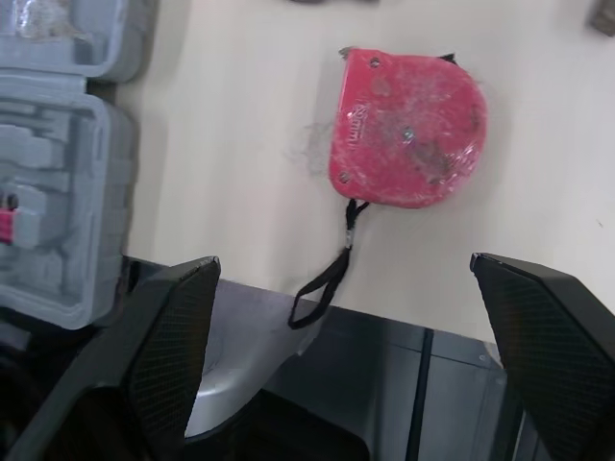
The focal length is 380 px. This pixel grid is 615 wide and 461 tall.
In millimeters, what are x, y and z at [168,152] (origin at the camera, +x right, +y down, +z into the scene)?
(-73, -41, 195)

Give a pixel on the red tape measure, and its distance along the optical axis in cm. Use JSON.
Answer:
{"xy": [408, 131], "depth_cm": 14.3}

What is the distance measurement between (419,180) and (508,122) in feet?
0.139

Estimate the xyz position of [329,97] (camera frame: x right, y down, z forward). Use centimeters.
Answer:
(0.8, -6.0, 17.0)

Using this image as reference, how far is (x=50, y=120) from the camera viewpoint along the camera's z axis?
7.89 inches

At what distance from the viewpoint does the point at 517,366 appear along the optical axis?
82 millimetres

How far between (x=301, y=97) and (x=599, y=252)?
13.5cm

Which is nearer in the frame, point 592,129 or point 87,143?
point 592,129

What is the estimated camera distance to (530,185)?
0.145 metres

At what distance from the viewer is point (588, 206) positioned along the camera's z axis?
139 millimetres

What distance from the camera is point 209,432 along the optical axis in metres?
0.277

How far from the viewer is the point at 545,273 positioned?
0.256 feet

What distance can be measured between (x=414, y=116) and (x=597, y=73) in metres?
0.066

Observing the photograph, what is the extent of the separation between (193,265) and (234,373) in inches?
8.49

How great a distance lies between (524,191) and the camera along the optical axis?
146 millimetres

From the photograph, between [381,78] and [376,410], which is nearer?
[381,78]

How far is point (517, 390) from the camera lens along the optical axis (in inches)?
3.22
